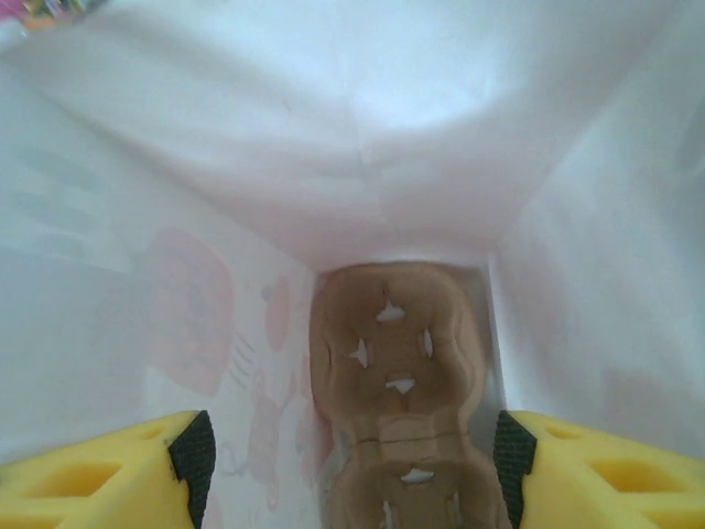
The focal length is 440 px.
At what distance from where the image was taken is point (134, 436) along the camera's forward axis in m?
0.077

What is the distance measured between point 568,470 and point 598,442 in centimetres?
1.3

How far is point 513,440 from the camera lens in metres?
0.085

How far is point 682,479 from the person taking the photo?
63 mm

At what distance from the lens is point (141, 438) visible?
77 mm

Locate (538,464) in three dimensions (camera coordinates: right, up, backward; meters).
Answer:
(0.033, -0.034, -0.075)

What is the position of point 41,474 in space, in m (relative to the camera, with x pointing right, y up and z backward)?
(-0.047, -0.031, -0.065)

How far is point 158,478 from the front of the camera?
0.070 meters

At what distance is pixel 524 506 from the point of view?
0.266 feet

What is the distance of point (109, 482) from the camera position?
6.3cm

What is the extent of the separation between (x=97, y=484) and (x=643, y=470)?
0.090m

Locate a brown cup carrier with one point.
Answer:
(397, 343)

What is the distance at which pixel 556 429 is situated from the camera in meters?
0.081
